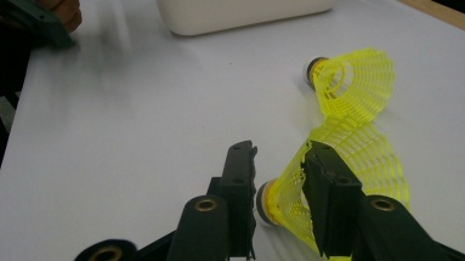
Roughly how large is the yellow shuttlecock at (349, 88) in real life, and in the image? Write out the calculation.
Real size: about 6.1 cm
Edge pixels: (316, 94), (394, 80)
Size in pixels = sqrt((394 - 316)^2 + (94 - 80)^2) = 79 px
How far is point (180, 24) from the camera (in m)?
0.309
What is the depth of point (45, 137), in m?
0.215
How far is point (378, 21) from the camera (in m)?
0.352
